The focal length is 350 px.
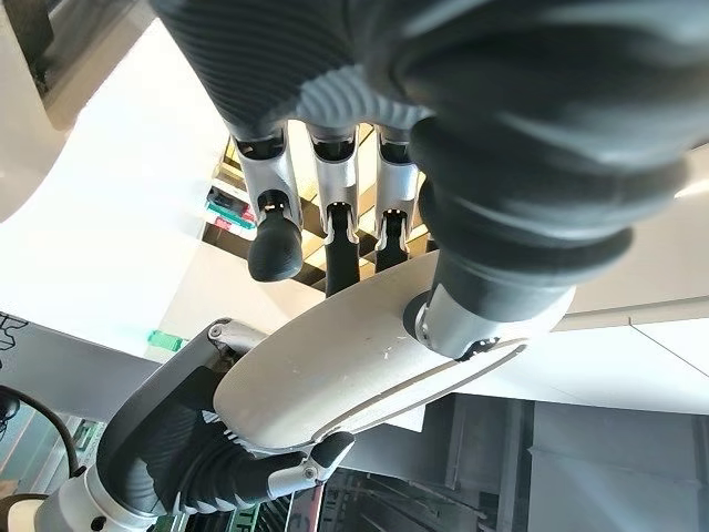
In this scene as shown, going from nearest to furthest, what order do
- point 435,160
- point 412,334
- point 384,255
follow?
point 435,160, point 412,334, point 384,255

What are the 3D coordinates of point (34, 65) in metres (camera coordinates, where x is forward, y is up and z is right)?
(0.136, 0.089, -0.132)

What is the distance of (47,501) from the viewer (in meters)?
0.199

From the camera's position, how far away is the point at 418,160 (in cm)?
6.5

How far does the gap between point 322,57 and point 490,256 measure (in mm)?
51

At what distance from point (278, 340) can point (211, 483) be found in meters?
0.133

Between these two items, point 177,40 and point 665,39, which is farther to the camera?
point 177,40

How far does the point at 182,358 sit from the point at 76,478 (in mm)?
89

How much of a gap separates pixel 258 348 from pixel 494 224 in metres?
0.112

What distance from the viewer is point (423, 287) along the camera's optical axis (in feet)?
0.389

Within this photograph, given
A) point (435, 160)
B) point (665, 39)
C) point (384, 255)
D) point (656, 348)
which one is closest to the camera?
point (665, 39)

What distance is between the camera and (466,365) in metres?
0.158

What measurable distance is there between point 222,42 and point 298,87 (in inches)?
0.64

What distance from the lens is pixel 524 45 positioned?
46mm

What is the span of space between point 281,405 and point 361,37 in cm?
12.7

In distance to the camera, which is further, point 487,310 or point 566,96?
point 487,310

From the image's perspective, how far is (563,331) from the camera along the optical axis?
2.200 feet

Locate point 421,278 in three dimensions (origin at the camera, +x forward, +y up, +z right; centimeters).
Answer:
(12.0, 0.3, 2.0)

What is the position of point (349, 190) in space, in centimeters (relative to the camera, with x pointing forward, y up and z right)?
(15.2, 4.2, -0.6)

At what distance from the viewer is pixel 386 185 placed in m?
0.150

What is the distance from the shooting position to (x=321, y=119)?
8.6 cm

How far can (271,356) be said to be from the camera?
0.457 feet

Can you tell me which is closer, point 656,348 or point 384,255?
point 384,255
